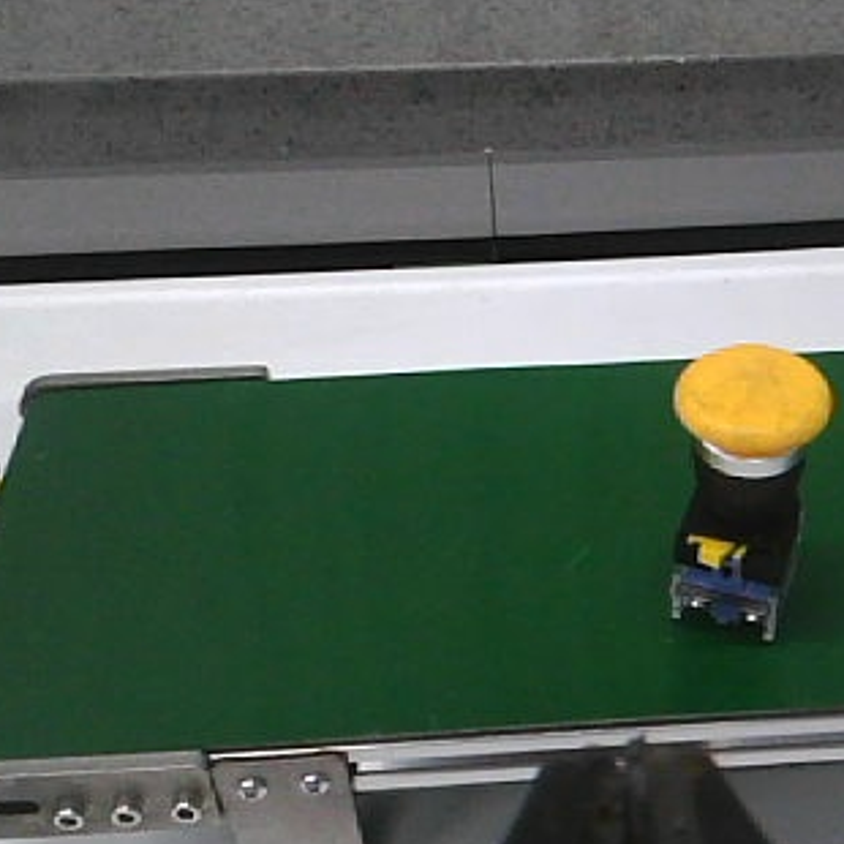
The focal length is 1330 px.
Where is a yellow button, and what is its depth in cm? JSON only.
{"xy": [758, 401], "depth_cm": 32.5}
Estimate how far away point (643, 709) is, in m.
0.347
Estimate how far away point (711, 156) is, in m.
0.585
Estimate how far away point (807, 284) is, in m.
0.595
